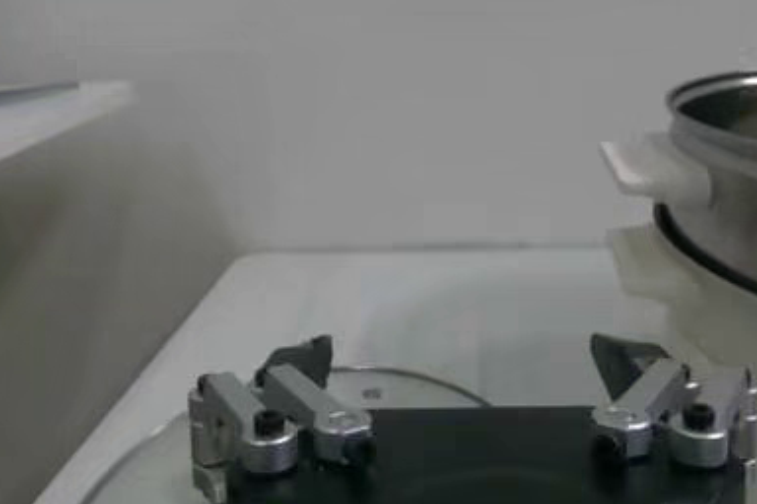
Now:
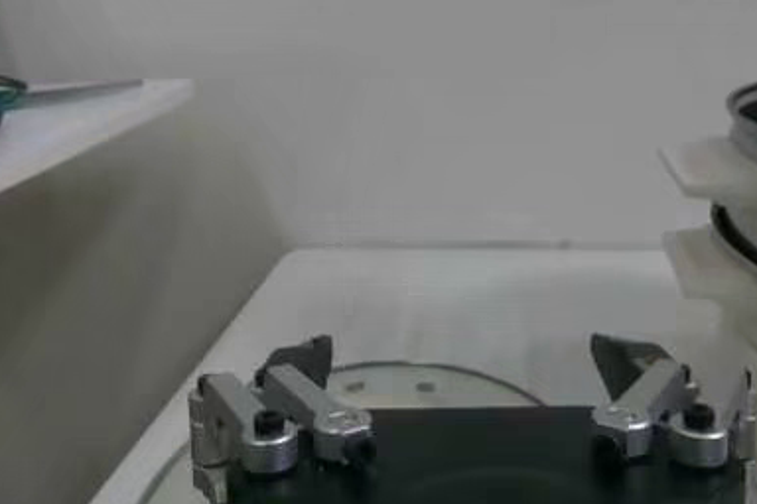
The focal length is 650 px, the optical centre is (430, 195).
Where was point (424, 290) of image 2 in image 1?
[376, 293]
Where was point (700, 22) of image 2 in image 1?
[647, 20]
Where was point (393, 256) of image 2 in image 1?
[345, 260]
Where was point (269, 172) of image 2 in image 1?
[216, 175]
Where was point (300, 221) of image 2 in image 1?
[250, 225]
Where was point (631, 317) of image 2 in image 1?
[583, 316]
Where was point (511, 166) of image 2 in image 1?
[463, 166]
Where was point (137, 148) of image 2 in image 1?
[77, 153]
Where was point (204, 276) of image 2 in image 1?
[151, 284]
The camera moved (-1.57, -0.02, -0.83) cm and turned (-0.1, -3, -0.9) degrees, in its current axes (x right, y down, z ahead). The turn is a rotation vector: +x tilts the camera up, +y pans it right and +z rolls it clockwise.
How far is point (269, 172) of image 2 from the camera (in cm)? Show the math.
In image 1: (216, 175)
Lens distortion: small
Corrected for the turn = (216, 175) rotated by (0.1, 3, 0.9) degrees = (253, 171)
Shift in x = 253 - 269 = -16 px
Pixels from centre = 253 - 430 = -177 px
Depth = (focal length × move right - pixels from centre × move ahead) / shift = (650 × (-1.57) - (-177) × (-0.83)) / (-16) = (-1020.5 - 146.91) / (-16) = -1167.41 / (-16) = 73.0 cm
